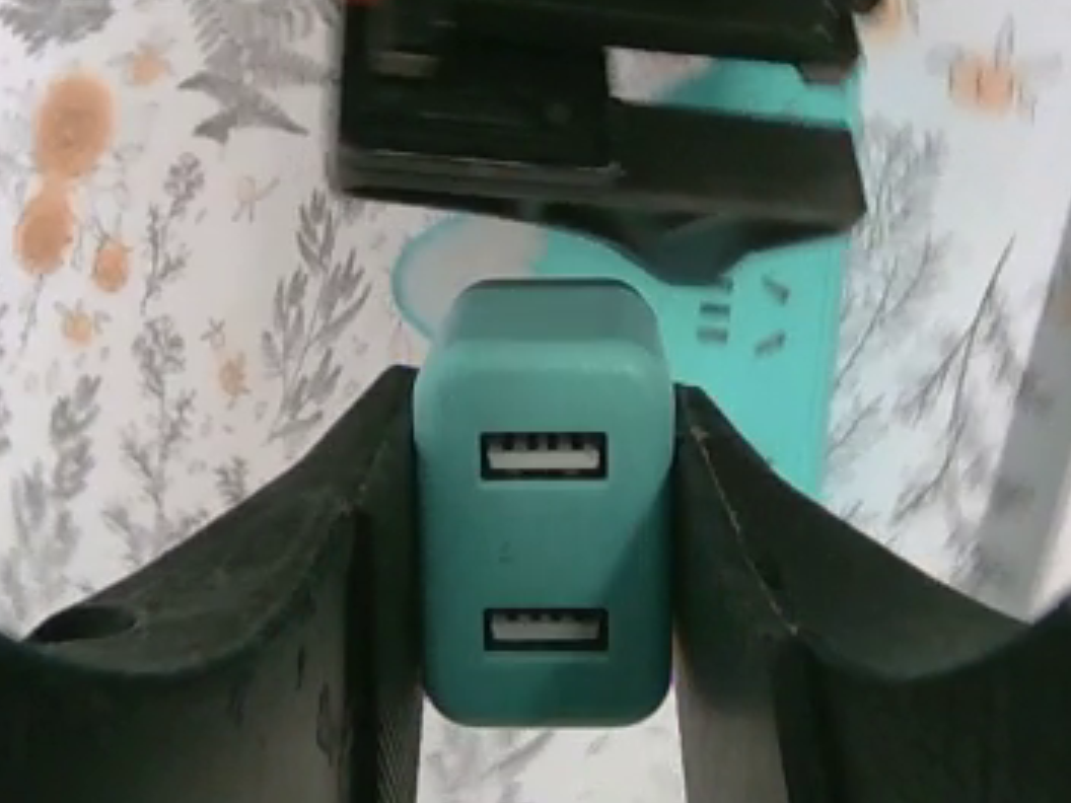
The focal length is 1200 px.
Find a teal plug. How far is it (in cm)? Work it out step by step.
Pixel: (543, 393)
Edge pixels: (421, 503), (667, 503)
Apparent size = 667 − 421 = 246 px
True size ≈ 2.4 cm
Distance from the camera = focal length × true size ÷ apparent size = 1200 × 2.4 ÷ 246 = 11.7 cm
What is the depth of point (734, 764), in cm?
9.5
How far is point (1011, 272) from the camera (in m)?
0.30
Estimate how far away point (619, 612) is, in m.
0.12
